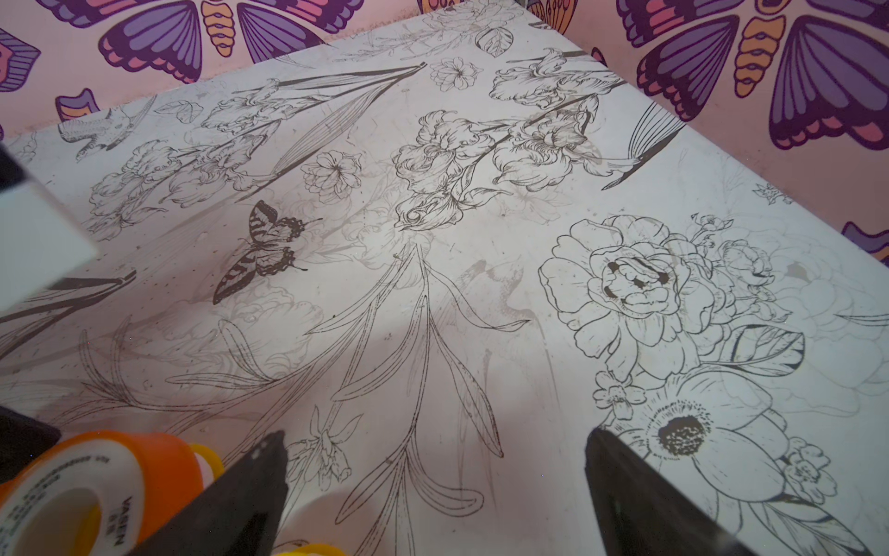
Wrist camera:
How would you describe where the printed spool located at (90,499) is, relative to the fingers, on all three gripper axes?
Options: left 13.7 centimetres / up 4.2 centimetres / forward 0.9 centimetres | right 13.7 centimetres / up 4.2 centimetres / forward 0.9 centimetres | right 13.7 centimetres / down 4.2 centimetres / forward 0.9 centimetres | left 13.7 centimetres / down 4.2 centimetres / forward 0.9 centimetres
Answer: left 13.7 centimetres / down 4.2 centimetres / forward 0.9 centimetres
